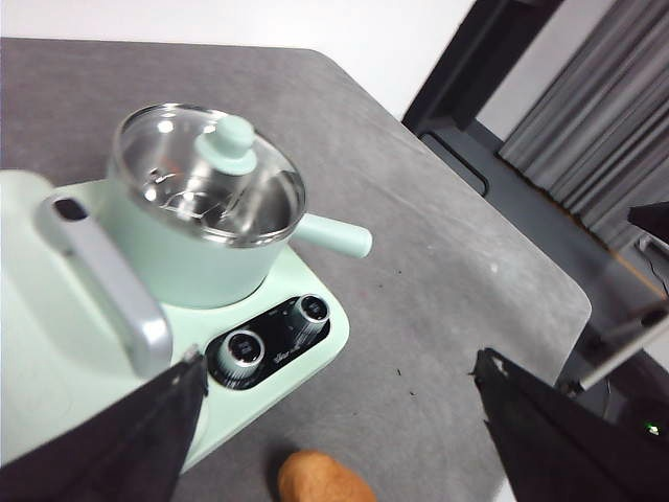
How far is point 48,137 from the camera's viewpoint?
0.522m

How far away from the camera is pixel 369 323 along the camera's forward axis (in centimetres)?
56.5

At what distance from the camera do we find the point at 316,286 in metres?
0.481

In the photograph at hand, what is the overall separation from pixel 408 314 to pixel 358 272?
0.084 meters

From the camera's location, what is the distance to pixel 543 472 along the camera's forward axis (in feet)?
0.294

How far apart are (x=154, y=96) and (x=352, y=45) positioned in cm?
65.4

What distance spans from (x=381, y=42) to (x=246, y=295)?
1.025 meters

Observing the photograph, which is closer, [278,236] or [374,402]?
[278,236]

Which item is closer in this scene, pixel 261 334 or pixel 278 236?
pixel 278 236

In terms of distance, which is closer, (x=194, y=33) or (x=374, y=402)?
(x=374, y=402)

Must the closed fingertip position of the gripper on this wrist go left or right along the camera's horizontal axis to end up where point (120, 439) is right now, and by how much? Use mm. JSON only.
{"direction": "left", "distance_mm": 40}

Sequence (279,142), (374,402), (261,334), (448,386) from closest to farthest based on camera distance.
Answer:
(261,334) < (374,402) < (448,386) < (279,142)

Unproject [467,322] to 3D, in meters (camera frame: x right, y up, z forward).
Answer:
(0.172, -0.098, 0.654)

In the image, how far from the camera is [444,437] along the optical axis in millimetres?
501

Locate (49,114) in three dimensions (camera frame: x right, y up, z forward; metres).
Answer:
(-0.335, 0.157, 0.546)

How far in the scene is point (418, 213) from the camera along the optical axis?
79.1 centimetres

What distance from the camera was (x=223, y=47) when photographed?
0.862 metres

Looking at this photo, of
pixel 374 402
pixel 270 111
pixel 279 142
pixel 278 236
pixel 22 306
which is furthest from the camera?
pixel 270 111

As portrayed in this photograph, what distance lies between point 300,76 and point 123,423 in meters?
0.930

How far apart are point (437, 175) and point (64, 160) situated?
25.20 inches

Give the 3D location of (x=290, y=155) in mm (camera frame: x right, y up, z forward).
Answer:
(-80, 148, 729)

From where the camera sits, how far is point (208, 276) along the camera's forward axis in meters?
0.368

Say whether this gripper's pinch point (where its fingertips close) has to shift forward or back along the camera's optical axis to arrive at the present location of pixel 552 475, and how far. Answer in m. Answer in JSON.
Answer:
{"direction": "back", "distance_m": 0.037}

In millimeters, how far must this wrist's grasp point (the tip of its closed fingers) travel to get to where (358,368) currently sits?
399

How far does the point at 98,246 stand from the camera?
0.310 m

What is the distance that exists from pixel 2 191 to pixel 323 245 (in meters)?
0.257

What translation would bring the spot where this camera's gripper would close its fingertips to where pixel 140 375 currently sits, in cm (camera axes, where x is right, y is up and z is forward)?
(-13.0, -5.0, 18.1)
